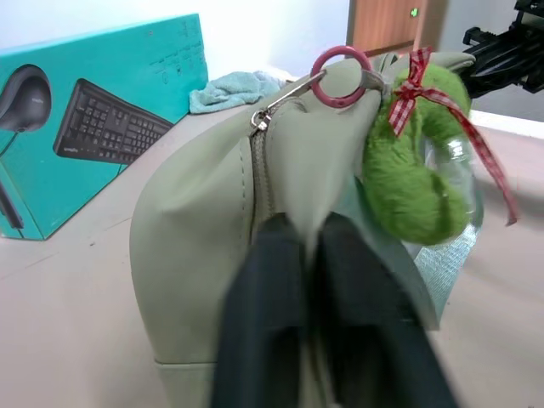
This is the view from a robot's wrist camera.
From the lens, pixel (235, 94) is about 64.8 centimeters away.
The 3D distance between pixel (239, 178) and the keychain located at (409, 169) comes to 5.8 centimeters.
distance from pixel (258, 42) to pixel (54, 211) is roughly 72.9 centimeters
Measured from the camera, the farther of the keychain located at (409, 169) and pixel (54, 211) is pixel (54, 211).
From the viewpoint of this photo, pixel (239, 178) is 10.4 centimeters away.
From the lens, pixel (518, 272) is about 26.5 centimeters away.
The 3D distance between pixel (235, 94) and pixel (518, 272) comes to 54.2 centimeters.
